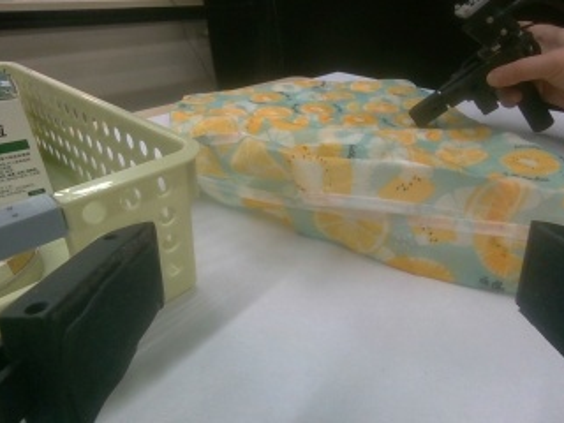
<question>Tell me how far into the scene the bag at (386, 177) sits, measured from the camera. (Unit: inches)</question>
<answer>8.4 in</answer>
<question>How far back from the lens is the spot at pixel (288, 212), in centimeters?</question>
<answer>25.6 cm</answer>
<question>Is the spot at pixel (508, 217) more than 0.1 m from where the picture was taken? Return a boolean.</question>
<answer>True</answer>
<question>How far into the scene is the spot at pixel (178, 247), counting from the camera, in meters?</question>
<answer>0.192 m</answer>
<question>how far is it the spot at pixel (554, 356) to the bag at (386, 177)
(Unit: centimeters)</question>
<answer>11.8 cm</answer>
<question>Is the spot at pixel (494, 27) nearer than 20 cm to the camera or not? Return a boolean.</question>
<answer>False</answer>
